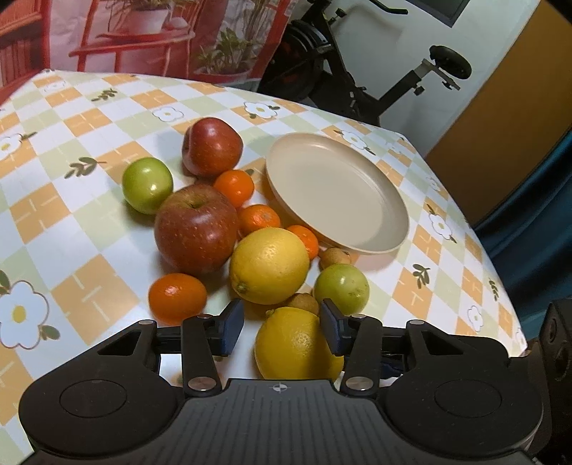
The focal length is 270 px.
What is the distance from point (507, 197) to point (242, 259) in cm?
96.3

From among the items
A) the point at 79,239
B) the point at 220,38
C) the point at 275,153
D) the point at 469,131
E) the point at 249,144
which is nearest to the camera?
the point at 79,239

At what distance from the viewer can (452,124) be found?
0.691 m

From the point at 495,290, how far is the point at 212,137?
0.517m

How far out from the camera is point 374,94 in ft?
4.158

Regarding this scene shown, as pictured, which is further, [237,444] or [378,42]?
[378,42]

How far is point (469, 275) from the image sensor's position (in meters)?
0.358

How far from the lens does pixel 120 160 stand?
0.240 m

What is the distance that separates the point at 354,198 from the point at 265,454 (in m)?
0.329

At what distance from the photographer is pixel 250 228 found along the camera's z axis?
223mm

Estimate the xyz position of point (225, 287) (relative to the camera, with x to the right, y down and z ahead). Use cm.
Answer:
(-4.4, 3.6, 20.8)

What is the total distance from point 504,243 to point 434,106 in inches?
33.63

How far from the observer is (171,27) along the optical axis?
0.608 metres

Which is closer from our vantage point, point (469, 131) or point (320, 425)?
point (320, 425)

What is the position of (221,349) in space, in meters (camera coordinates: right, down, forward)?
(-0.024, 0.043, 0.100)

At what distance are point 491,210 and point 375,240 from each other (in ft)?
2.563

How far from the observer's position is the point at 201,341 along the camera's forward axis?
8.5cm

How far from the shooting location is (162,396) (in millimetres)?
53

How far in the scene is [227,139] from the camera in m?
0.236

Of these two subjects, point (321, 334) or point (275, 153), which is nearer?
point (321, 334)

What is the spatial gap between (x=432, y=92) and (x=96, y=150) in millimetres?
1485

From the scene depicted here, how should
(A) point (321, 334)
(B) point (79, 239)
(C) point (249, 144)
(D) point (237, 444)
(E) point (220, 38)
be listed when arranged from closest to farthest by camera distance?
1. (D) point (237, 444)
2. (A) point (321, 334)
3. (B) point (79, 239)
4. (C) point (249, 144)
5. (E) point (220, 38)

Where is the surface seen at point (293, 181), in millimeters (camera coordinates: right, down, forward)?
(15, -70, 307)
